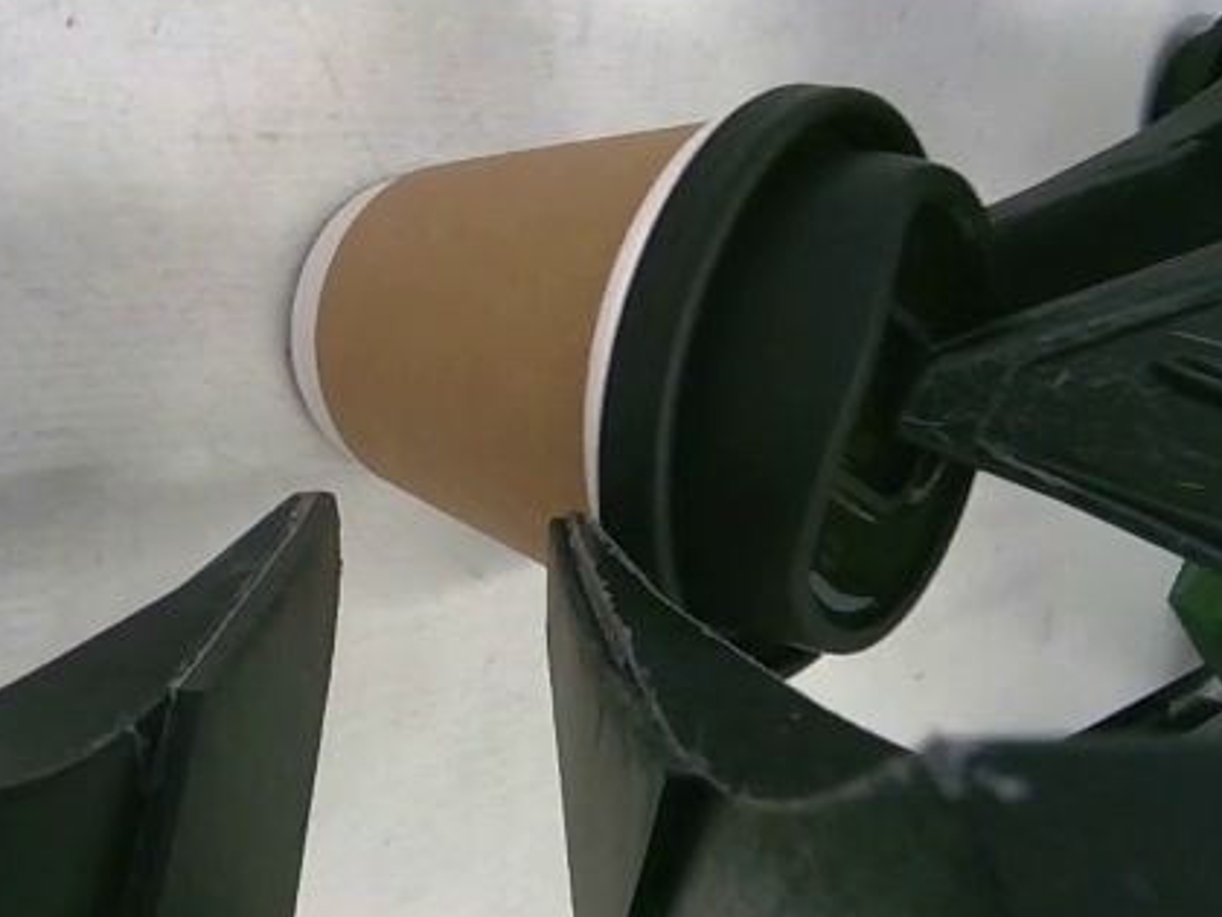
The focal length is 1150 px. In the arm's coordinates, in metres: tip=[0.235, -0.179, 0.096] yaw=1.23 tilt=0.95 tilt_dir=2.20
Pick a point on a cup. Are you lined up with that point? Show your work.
Cup: at (661, 333)
Where the gripper would land, going straight down: (180, 434)
Offset right in the picture: about 0.016 m
Offset up in the picture: about 0.026 m
Picture right, in the arm's axes = (cos(yaw), sin(yaw)) = (cos(1.23), sin(1.23)) = (0.334, 0.942)
Picture up, in the arm's axes = (-sin(yaw), cos(yaw)) = (-0.942, 0.334)
Move = offset right * picture right + offset up * picture up = 0.016 * (0.334, 0.942) + 0.026 * (-0.942, 0.334) = (-0.019, 0.024) m
New position = tip + move = (0.235, -0.179) + (-0.019, 0.024) = (0.216, -0.155) m
Length of the move = sqrt((-0.019)^2 + 0.024^2) = 0.031 m
Lined up (within 0.02 m)? 0.031 >= 0.02, so no
